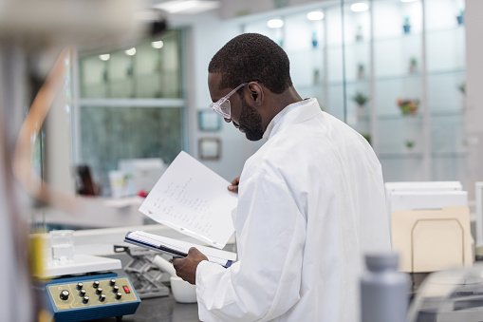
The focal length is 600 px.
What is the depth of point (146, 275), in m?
2.02
